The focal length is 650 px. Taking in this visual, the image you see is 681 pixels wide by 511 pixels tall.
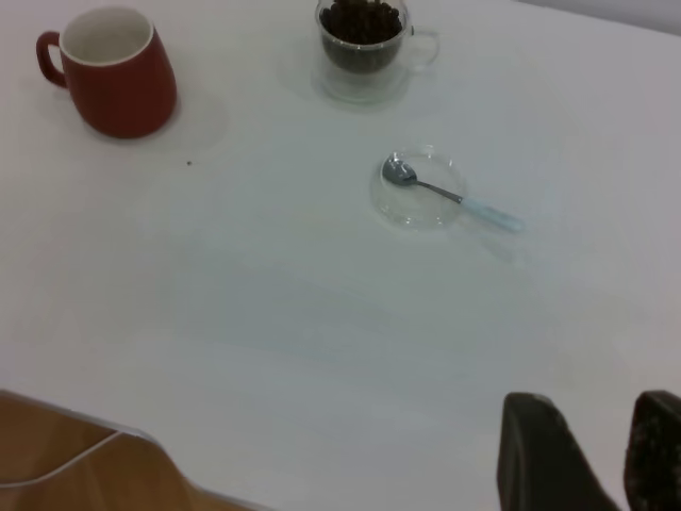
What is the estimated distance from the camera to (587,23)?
27.24 inches

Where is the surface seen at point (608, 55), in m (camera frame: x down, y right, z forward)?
(-0.211, 0.278, 0.667)

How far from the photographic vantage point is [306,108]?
2.039 feet

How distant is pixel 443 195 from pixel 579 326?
0.518 ft

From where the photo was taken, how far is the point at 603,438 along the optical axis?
18.25 inches

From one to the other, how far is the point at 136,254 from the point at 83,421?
13.7cm

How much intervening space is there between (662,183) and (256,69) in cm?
39.4

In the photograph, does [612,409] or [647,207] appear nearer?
[612,409]

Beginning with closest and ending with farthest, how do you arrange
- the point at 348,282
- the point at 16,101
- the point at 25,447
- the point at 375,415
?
the point at 375,415, the point at 348,282, the point at 16,101, the point at 25,447

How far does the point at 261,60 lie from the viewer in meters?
0.653

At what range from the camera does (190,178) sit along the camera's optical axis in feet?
1.887

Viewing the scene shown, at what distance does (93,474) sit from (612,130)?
3.290 ft

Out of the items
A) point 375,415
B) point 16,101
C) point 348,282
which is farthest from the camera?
point 16,101

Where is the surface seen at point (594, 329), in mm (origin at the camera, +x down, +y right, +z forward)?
(52, 201, 508)

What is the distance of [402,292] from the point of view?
52.2 centimetres

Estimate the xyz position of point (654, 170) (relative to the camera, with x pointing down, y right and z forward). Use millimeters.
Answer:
(-83, 289, 591)

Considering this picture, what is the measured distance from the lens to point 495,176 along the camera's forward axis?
0.585 meters

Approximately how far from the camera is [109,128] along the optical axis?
585 mm

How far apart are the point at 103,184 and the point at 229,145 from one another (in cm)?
11.5

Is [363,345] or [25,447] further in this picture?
[25,447]

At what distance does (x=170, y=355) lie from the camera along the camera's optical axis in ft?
1.608

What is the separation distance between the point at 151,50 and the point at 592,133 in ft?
1.326

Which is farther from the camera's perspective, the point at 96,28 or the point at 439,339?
the point at 96,28
